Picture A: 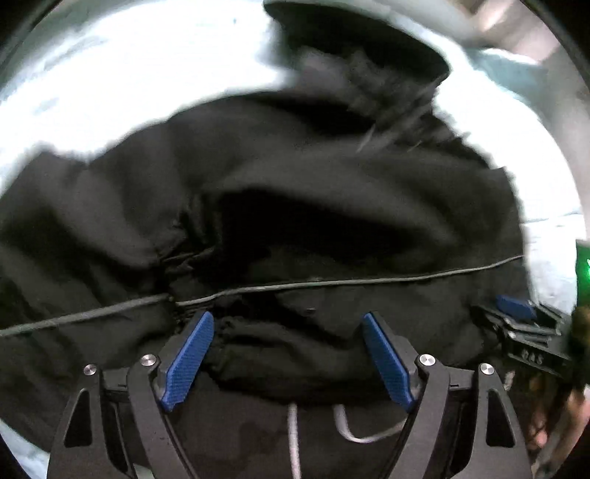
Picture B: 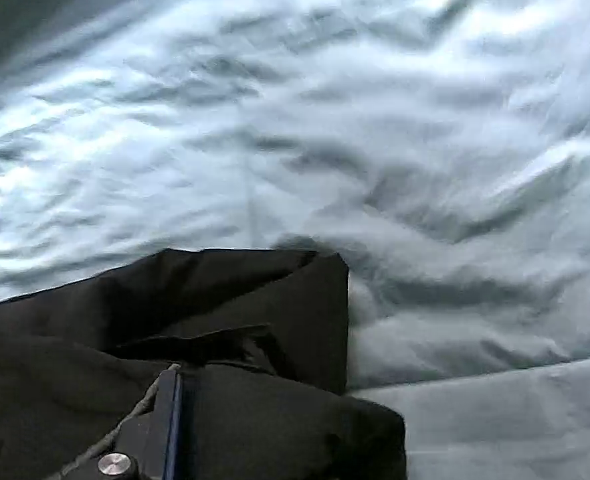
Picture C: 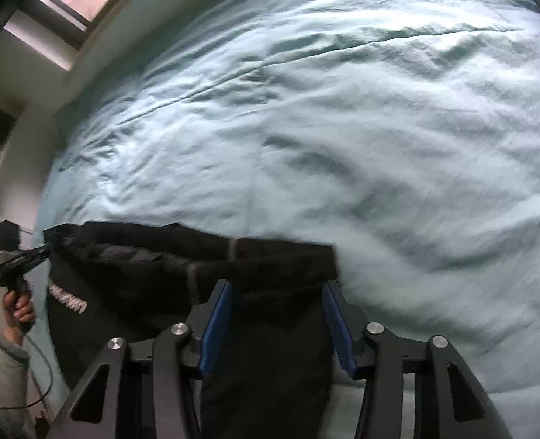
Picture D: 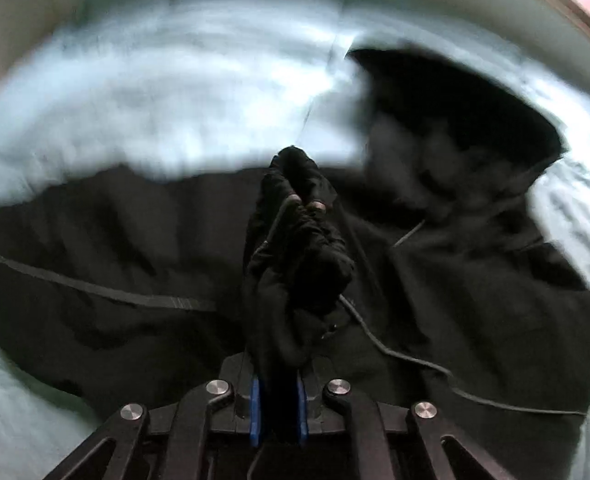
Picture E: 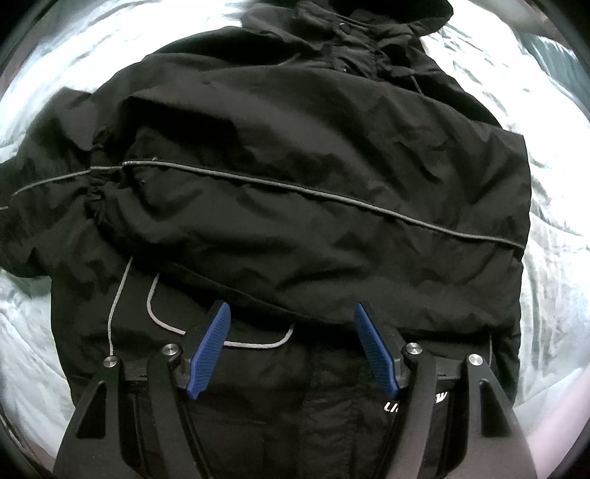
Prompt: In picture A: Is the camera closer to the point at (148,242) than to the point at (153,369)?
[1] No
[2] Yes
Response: [1]

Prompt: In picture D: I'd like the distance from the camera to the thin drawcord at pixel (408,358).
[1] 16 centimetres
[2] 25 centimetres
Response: [1]

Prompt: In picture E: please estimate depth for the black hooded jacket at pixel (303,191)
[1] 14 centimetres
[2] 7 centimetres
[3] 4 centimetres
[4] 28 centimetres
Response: [1]

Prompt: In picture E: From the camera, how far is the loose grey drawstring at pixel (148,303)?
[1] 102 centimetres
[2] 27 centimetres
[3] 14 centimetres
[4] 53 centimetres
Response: [3]

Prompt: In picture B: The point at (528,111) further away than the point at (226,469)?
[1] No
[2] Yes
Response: [2]

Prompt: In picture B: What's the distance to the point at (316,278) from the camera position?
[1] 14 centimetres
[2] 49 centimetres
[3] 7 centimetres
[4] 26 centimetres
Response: [4]

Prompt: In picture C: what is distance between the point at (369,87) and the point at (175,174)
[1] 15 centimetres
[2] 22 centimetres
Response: [2]

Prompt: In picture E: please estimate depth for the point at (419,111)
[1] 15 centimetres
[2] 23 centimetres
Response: [1]

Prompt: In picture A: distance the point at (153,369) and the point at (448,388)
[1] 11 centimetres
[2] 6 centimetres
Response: [1]

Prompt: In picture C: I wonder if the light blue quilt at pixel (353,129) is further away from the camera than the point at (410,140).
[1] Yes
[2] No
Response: [1]

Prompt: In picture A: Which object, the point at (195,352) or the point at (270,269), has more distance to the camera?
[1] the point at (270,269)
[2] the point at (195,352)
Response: [1]

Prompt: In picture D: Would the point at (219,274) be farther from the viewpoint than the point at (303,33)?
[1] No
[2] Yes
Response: [1]

